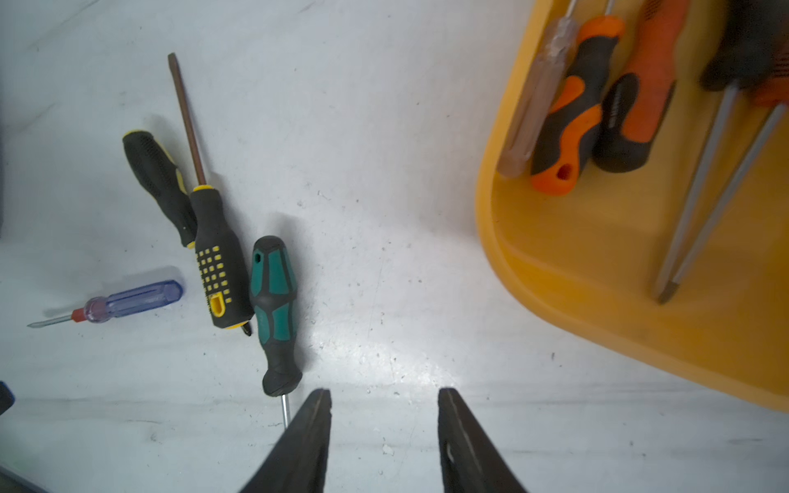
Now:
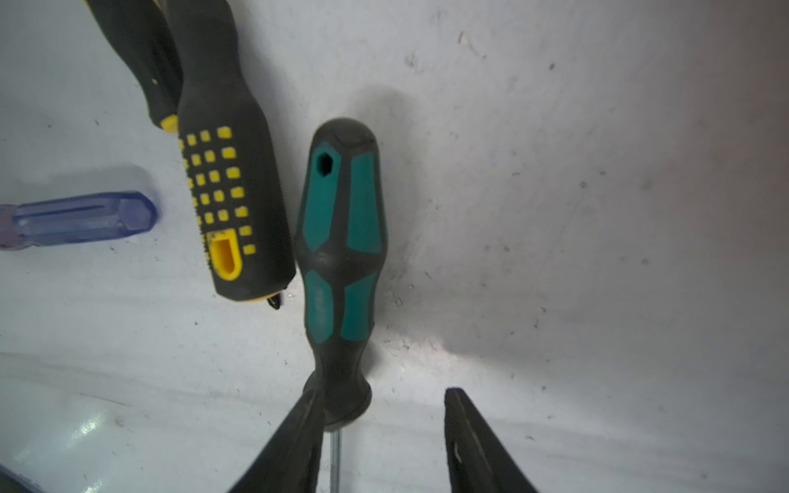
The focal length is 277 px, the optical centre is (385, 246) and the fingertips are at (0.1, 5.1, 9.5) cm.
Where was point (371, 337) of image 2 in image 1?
[297, 341]
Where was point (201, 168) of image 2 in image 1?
[206, 265]
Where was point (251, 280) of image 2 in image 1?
[230, 315]
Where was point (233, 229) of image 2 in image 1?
[220, 291]
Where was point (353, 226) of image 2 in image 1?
[271, 282]
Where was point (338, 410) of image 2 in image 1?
[279, 382]
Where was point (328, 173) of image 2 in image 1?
[259, 261]
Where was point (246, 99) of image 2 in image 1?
[226, 231]
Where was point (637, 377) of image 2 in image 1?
[436, 344]
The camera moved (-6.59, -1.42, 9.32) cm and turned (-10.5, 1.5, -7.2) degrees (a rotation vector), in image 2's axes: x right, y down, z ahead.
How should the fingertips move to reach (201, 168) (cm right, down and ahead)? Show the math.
In image 1: (206, 265)
Lens distortion: small, but non-square pixels can throw off triangulation
Depth ~ 8.5 cm
Right of the camera ~ -5.6 cm
Down from the camera ~ -2.2 cm
Offset = (right, down, depth) - fingertips = (-5.6, -2.2, 8.5) - (0.1, 5.1, 9.5) = (-5.7, -7.3, -1.0) cm
Between the fingers? no
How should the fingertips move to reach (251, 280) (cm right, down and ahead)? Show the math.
In image 1: (230, 315)
Lens distortion: small, but non-square pixels can throw off triangulation
Depth ~ 8.9 cm
Right of the camera = (x - centre x) * depth / focal length = (251 - 385) * 8.9 / 277 = -4.3 cm
Down from the camera = (y - centre y) * depth / focal length = (280 - 246) * 8.9 / 277 = 1.1 cm
Offset = (right, down, depth) - fingertips = (-4.3, 1.1, 8.9) - (0.1, 5.1, 9.5) = (-4.4, -4.0, -0.6) cm
Between the fingers? no
